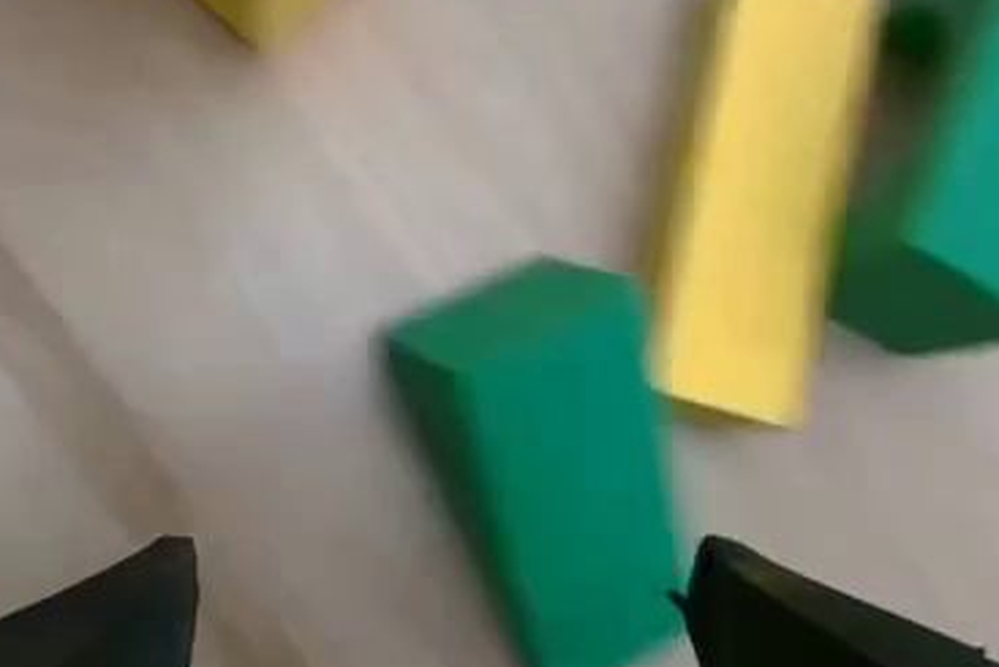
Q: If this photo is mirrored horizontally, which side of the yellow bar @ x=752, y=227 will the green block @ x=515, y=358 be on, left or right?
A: right
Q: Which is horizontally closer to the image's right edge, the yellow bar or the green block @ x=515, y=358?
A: the yellow bar
